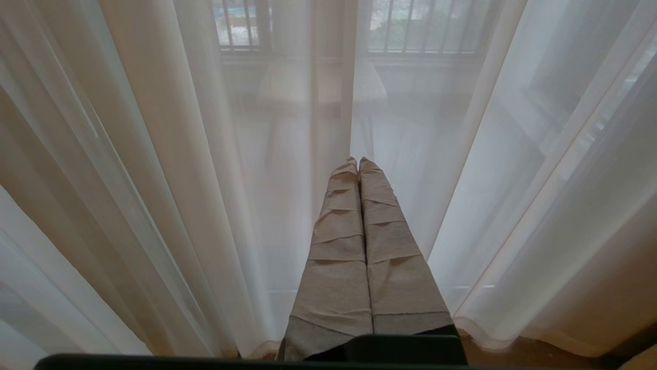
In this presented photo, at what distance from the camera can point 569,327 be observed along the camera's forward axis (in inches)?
40.25

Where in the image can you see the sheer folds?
(154, 179)
